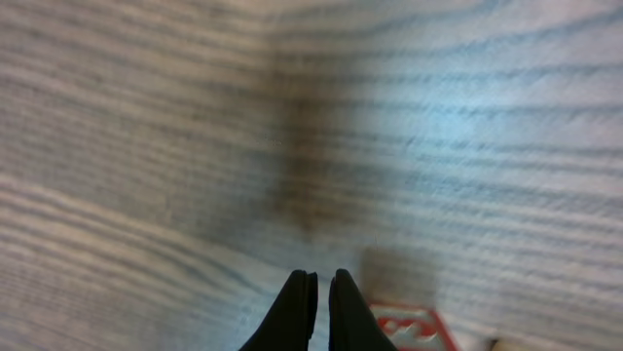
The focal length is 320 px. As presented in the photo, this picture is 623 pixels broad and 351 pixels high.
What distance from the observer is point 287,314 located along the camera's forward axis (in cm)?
6.6

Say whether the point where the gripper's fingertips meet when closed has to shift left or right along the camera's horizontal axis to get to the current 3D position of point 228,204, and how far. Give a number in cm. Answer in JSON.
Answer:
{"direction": "left", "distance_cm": 3.2}

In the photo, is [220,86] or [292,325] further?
[220,86]

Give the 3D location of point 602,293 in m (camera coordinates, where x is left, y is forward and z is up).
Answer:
(-0.106, 0.115, -0.043)

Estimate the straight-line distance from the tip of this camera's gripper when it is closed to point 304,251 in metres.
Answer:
0.029

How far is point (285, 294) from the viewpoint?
7.6 cm

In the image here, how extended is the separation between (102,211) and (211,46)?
0.266 feet

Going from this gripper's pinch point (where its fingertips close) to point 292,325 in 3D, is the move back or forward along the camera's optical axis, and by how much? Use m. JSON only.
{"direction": "back", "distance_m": 0.032}

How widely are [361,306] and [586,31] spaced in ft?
0.387

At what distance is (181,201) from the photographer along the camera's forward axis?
0.126 meters

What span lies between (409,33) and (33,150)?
0.156 meters

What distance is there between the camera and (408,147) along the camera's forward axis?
0.116 metres

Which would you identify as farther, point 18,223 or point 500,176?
point 18,223

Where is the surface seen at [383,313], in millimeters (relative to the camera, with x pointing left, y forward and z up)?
(-28, 124, -54)

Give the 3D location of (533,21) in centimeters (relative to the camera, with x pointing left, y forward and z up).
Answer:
(-7.5, 10.7, 5.3)

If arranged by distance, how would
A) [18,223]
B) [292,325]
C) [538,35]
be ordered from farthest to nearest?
[18,223]
[538,35]
[292,325]

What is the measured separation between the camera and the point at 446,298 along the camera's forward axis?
12.1 cm

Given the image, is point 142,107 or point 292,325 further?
point 142,107

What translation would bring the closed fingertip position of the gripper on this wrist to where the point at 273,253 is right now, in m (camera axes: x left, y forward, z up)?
(0.015, 0.030, 0.003)

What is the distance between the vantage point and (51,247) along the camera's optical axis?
0.134m

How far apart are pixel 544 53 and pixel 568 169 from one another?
0.041m

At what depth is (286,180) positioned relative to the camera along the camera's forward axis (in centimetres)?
12.1

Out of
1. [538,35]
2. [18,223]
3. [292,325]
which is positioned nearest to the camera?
[292,325]

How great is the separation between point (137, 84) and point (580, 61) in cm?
16.0

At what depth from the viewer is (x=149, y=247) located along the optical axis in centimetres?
13.0

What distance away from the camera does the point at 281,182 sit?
122 millimetres

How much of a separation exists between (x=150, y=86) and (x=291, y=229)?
0.078m
